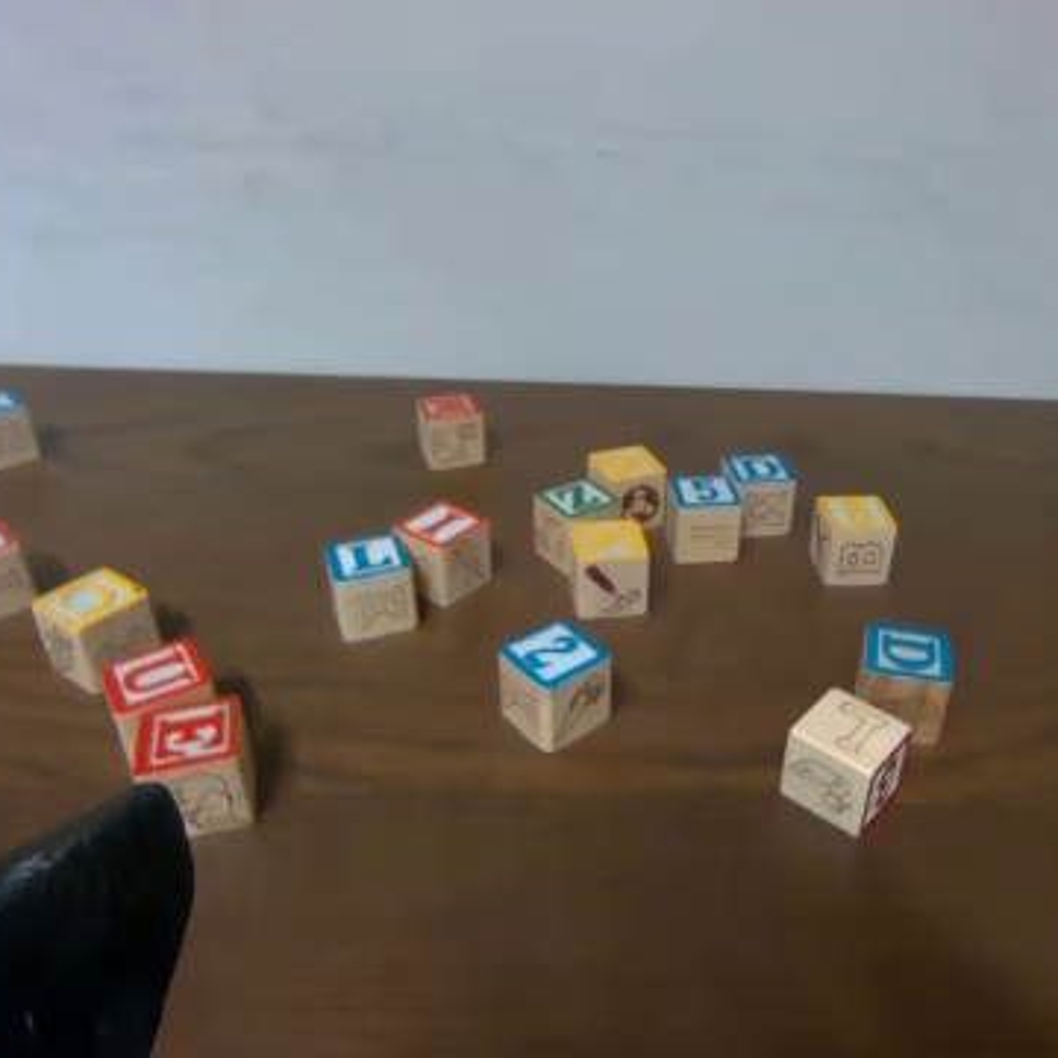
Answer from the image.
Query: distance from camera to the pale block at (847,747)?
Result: 12 inches.
